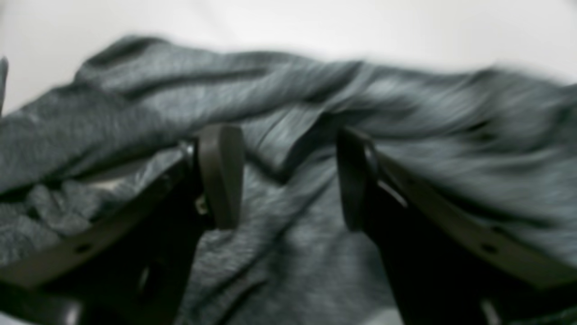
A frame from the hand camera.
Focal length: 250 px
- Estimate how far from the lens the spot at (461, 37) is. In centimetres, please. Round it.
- 20 cm
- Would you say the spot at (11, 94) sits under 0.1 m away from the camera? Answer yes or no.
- no
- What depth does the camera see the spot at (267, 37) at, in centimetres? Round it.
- 21 cm
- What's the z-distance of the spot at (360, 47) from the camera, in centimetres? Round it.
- 20 cm
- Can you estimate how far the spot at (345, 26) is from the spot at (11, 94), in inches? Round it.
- 12 in
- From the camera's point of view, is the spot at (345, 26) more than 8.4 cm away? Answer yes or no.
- yes
